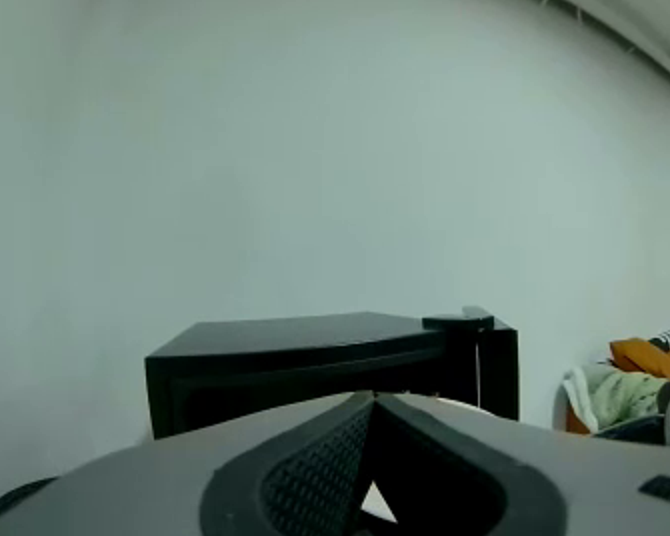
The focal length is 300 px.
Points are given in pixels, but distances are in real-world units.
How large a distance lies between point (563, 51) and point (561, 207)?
970 mm

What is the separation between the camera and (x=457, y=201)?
941 millimetres

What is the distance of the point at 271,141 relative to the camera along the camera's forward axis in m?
0.842

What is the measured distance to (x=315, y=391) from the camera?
12.11 inches

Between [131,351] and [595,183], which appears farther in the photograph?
[595,183]

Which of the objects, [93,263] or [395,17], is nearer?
[93,263]

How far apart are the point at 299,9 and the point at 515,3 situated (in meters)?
1.189

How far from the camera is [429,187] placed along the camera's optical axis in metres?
0.924

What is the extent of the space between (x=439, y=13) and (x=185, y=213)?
1.269 meters

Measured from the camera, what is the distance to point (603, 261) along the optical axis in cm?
107.5

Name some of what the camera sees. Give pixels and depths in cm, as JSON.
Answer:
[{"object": "fridge", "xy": [309, 361], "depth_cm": 30.6}]

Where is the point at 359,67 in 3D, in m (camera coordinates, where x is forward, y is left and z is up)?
(0.902, -0.070, 0.685)

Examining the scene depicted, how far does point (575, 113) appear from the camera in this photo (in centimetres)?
109.3

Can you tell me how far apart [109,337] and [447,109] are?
1.292 meters

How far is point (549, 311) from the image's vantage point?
1.001 metres

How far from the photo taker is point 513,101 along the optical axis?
1.017 metres

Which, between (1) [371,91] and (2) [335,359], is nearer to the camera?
(2) [335,359]

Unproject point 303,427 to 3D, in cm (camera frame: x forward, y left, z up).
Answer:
(8.7, 1.0, -4.8)
